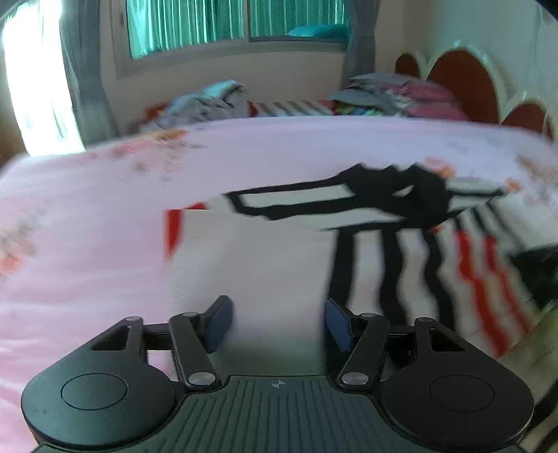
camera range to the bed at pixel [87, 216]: 23.0 centimeters
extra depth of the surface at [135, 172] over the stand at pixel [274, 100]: not in view
